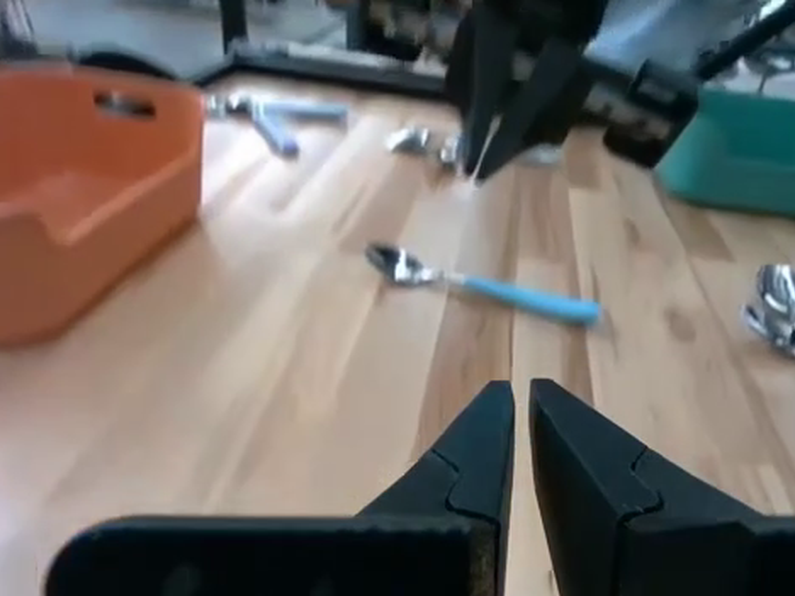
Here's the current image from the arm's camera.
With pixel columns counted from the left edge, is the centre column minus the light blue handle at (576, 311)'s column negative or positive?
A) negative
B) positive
A)

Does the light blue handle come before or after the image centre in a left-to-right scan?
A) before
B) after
B)

